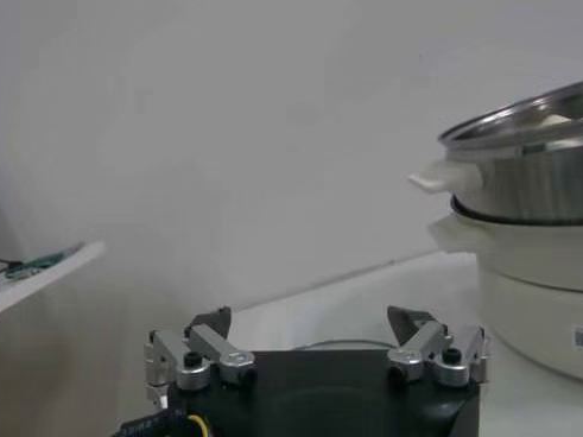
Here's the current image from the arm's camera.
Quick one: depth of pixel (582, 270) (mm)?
That's 282 millimetres.
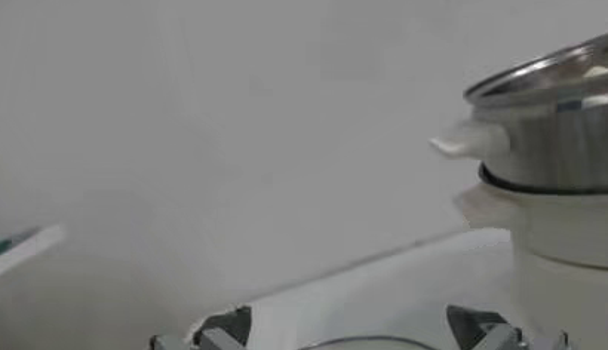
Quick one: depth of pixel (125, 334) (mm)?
That's 765 millimetres.
